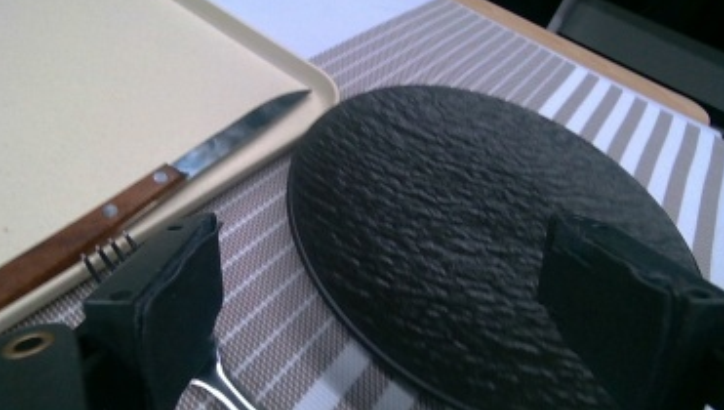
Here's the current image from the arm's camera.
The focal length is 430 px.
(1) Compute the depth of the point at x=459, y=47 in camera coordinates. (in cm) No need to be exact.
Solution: I'd say 37 cm.
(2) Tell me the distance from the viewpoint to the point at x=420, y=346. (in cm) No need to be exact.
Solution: 16 cm.
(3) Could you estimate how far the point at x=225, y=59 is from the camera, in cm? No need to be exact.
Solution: About 28 cm from the camera.
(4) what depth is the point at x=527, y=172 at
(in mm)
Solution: Looks like 262 mm.
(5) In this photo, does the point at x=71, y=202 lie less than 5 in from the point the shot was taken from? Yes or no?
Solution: No.
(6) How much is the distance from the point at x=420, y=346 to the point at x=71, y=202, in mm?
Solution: Somewhere around 166 mm.
